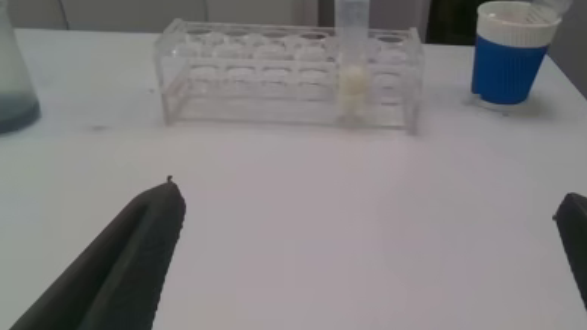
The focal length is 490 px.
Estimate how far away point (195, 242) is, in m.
0.336
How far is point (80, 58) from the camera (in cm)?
58.2
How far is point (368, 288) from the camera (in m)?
0.307
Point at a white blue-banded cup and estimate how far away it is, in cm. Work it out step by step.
Location: (512, 41)
Edges: (511, 103), (520, 2)
Apparent size = √((520 − 511)² + (103 − 2)²) = 101 px
Physical size ≈ 10.1 cm
Depth = focal length × physical size / apparent size = 490 × 10.1 / 101 = 49.0 cm
